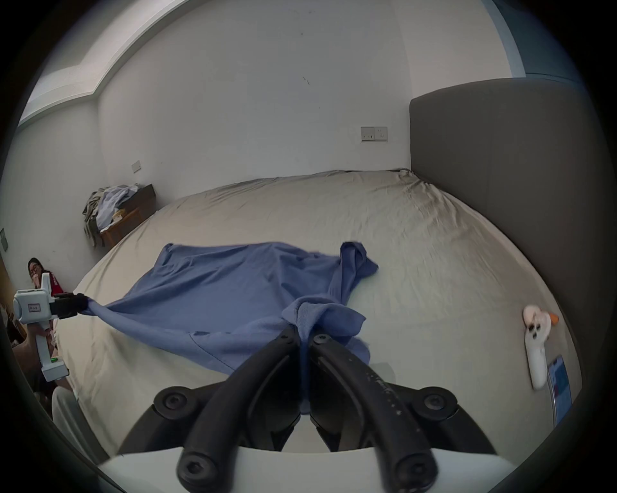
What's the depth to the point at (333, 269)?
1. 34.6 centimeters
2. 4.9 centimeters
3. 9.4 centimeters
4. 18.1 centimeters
1

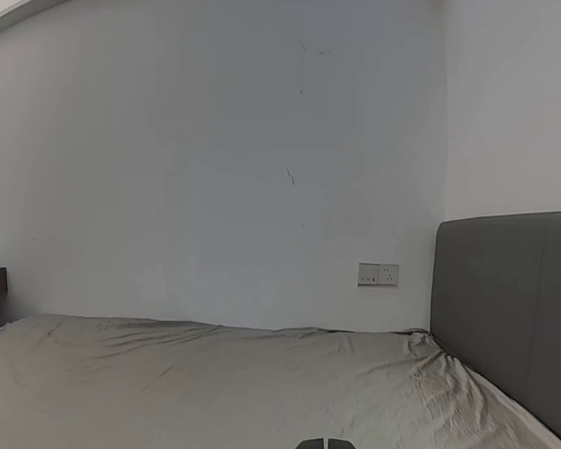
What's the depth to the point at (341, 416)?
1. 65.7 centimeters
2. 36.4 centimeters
1

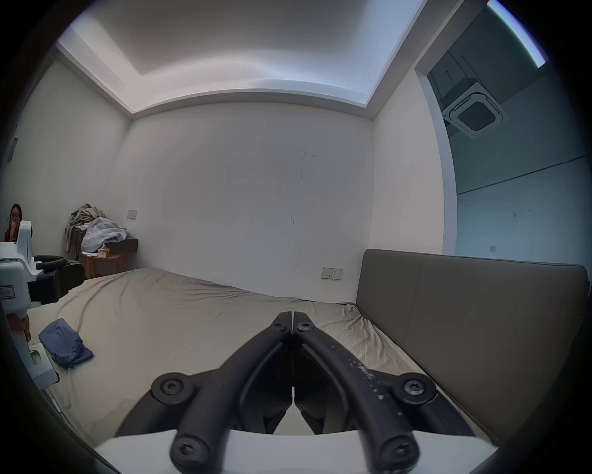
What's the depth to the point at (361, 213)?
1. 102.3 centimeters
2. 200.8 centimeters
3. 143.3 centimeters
3

